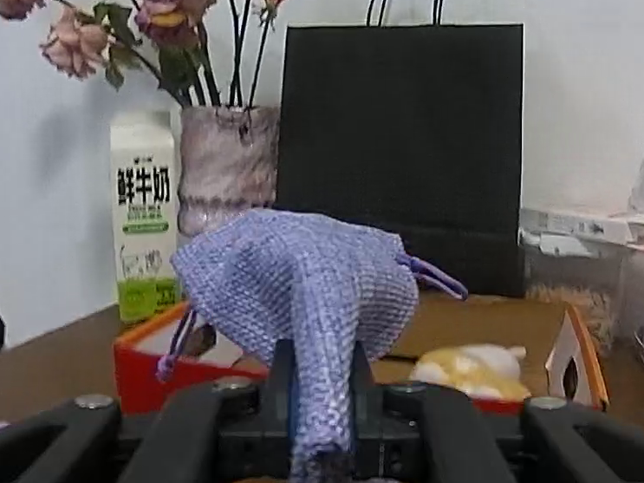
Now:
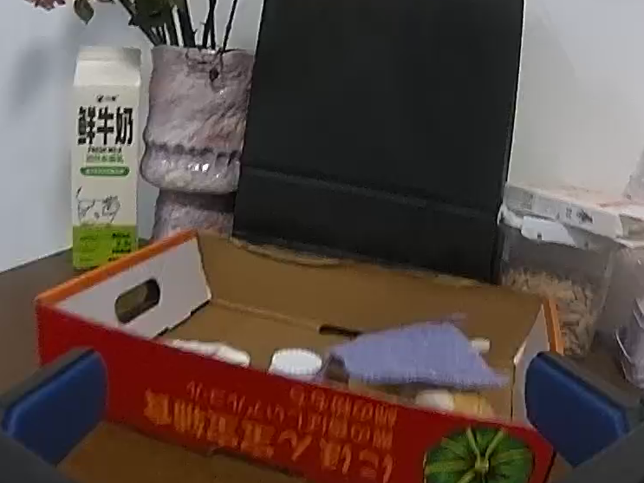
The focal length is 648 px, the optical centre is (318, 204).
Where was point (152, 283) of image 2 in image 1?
[207, 327]
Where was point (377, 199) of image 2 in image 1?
[406, 233]
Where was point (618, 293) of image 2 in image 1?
[632, 296]
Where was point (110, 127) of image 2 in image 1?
[148, 186]
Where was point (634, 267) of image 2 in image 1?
out of view
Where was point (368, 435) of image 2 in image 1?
hidden
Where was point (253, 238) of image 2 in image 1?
hidden
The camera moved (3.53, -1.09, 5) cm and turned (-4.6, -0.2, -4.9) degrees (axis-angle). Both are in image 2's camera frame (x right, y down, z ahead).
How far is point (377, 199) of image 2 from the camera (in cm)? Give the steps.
In image 1: (406, 233)
Lens distortion: small
Corrected for the turn = (406, 233) rotated by (4.6, 0.2, 4.9) degrees = (408, 189)
Disparity in x = 408 - 377 = 31 px
Pixels from centre = 408 - 318 = 90 px
Depth = (focal length × move right - pixels from centre × move ahead) / disparity = (648 × 3.53 - 90 × 5) / 31 = (2287.44 - 450) / 31 = 1837.44 / 31 = 59.3 cm
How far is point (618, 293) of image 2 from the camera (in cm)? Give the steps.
In image 1: (632, 296)
Lens distortion: too large to triangulate
Depth by eye ≈ 58.1 cm
